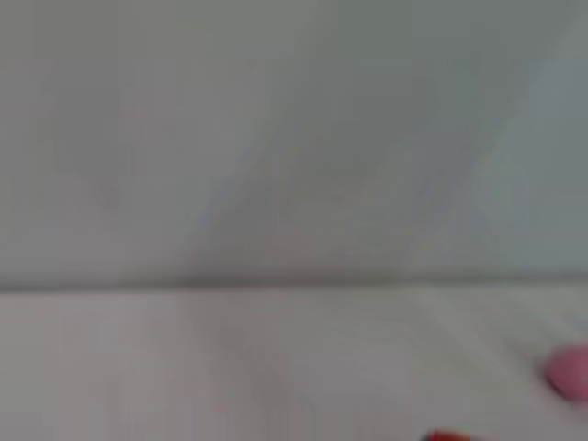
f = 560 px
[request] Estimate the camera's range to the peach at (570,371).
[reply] 53.9 cm
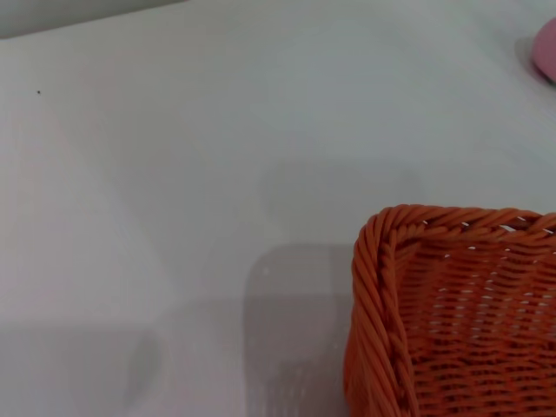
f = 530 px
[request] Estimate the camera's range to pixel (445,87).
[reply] 38.5 cm
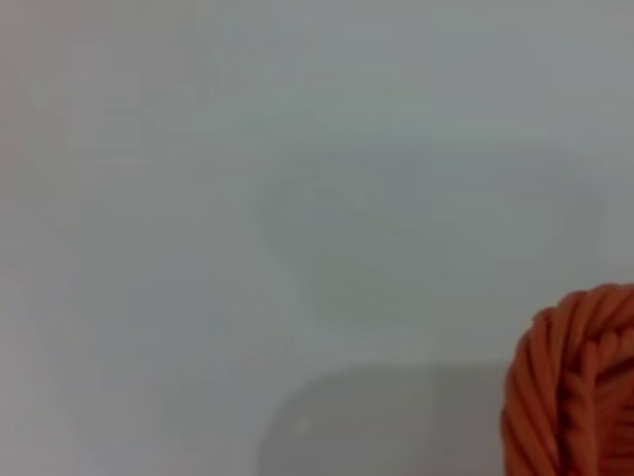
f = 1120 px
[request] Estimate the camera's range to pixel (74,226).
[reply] 29.7 cm
